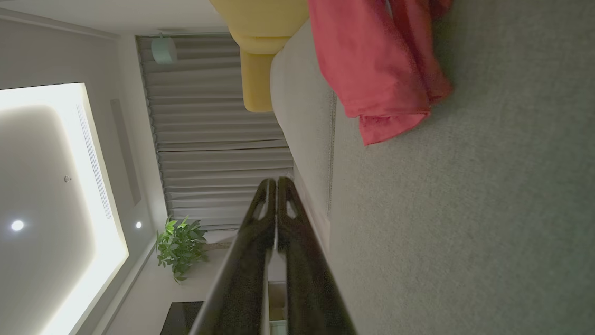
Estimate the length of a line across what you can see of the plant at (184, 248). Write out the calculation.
Real size ~ 59.0 cm
Endpoints: (156, 252), (203, 247)
Size in the image = sqrt((203 - 156)**2 + (252 - 247)**2) = 47 px
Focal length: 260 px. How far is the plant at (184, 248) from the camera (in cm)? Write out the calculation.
Distance = focal length * real size / size in the image = 260 * 59.0 / 47 = 326.4 cm
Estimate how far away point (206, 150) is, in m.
3.817
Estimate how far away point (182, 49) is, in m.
3.375
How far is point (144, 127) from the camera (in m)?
3.606
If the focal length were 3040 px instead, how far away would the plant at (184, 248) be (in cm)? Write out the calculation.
Distance = focal length * real size / size in the image = 3040 * 59.0 / 47 = 3816.2 cm
